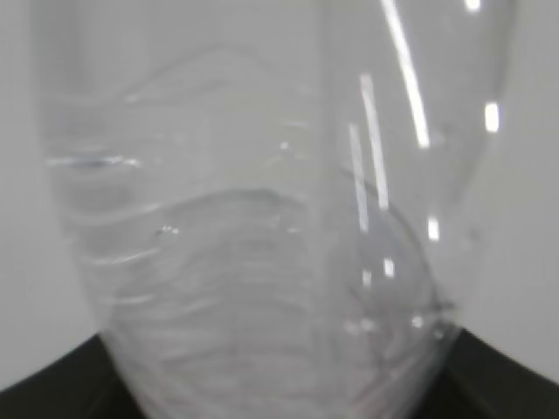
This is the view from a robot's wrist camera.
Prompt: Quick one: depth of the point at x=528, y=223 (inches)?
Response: 9.9

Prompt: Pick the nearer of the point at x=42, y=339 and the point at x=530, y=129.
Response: point at x=530, y=129

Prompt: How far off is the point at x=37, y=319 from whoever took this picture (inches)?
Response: 11.9

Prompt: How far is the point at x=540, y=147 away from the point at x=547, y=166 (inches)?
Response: 0.5

